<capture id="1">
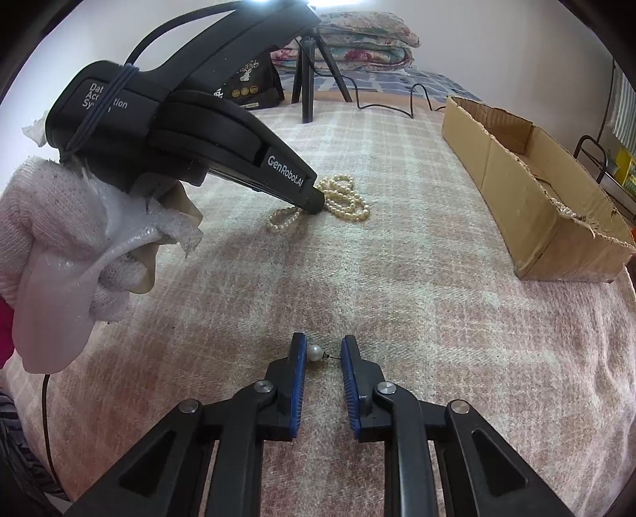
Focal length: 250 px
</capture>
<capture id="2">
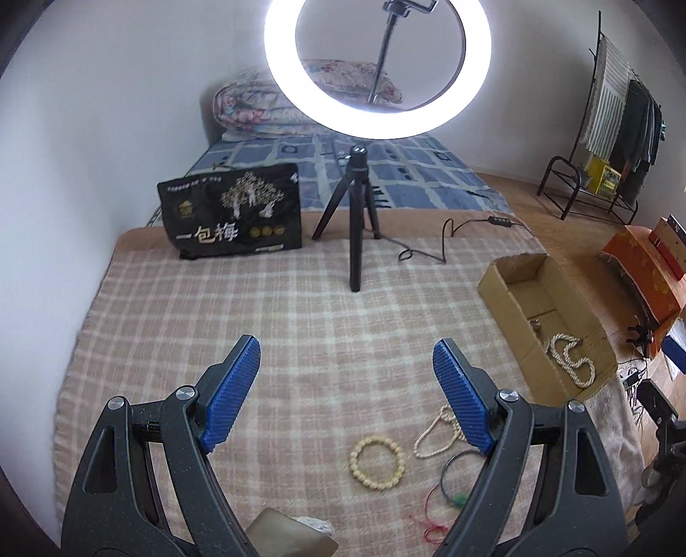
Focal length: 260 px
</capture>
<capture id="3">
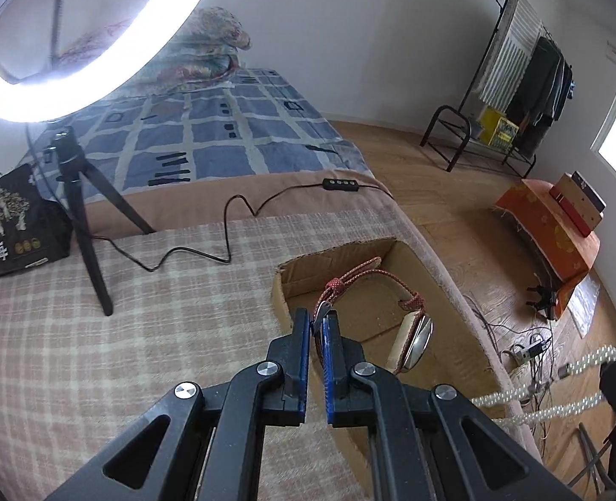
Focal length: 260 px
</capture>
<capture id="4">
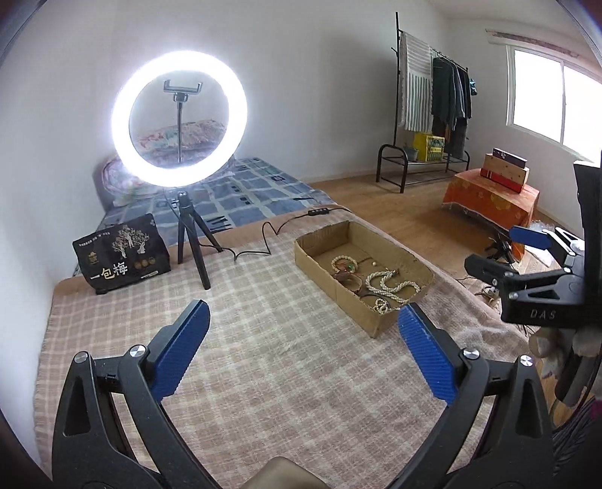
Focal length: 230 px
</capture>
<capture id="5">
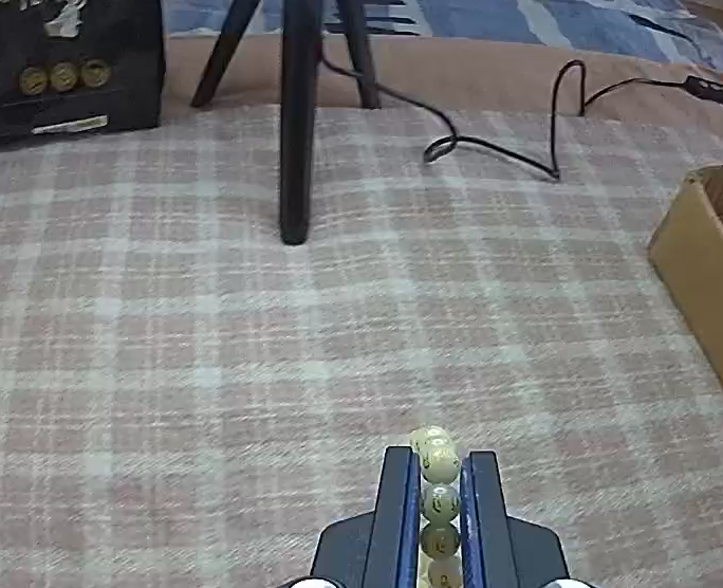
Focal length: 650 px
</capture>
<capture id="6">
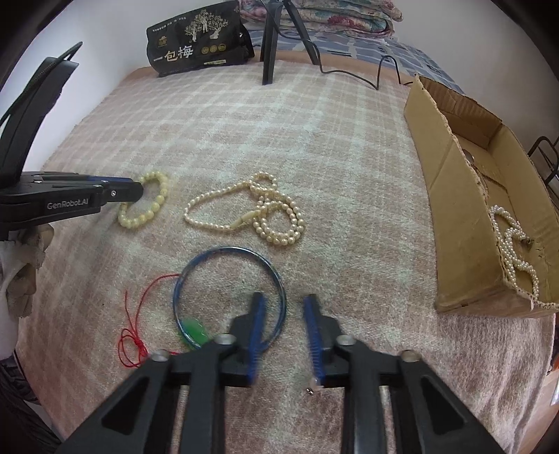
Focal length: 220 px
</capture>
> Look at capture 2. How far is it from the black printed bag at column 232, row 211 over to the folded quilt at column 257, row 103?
roughly 71.3 centimetres
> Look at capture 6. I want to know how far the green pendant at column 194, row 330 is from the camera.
roughly 11.5 centimetres
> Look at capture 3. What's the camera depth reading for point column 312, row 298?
roughly 30.4 centimetres
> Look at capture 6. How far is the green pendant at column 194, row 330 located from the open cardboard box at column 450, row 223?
roughly 17.7 centimetres
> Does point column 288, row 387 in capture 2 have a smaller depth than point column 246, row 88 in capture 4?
yes
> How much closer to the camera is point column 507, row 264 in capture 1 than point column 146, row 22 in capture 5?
19.3 centimetres
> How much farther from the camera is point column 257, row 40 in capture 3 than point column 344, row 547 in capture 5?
92.7 centimetres
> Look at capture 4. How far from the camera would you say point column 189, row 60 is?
roughly 27.3 centimetres
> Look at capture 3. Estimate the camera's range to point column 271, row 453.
roughly 18.6 centimetres
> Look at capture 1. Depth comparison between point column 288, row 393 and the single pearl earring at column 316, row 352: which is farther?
the single pearl earring at column 316, row 352
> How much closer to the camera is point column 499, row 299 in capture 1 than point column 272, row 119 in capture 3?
54.4 centimetres
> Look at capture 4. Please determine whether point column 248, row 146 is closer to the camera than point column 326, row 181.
yes
